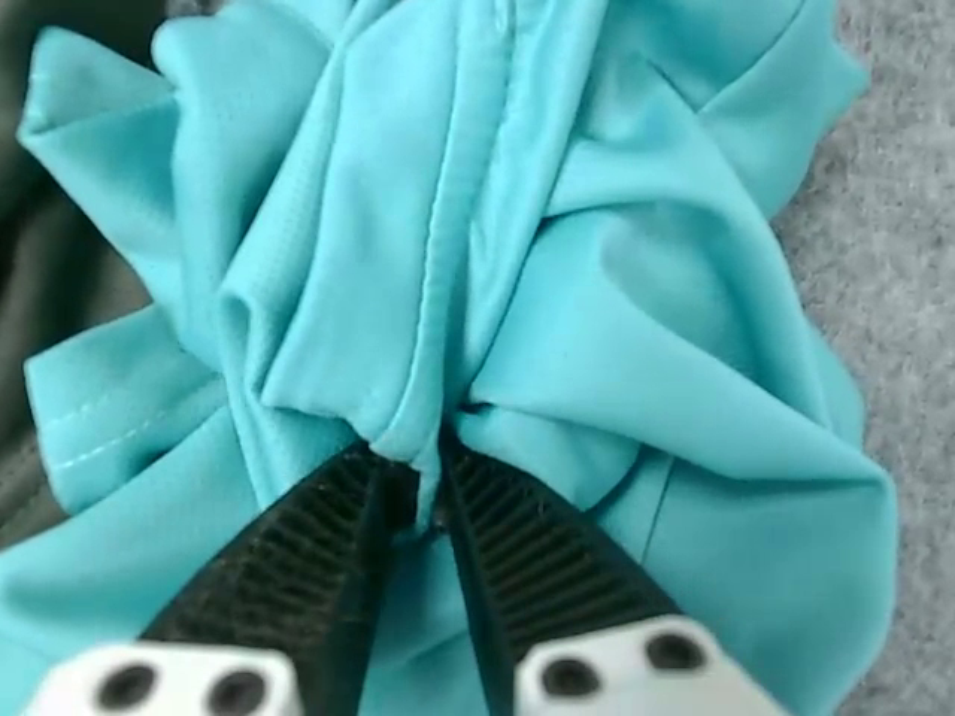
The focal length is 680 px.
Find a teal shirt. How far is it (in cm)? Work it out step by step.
Position in the image: (406, 217)
Opposite edges: (33, 358), (836, 358)
Apparent size = 836 − 33 = 803 px
True size ≈ 14.3 cm
Distance = focal length × true size ÷ apparent size = 680 × 14.3 ÷ 803 = 12.1 cm
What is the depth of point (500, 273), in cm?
11.6
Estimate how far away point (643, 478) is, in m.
0.127
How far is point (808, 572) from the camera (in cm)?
11.9
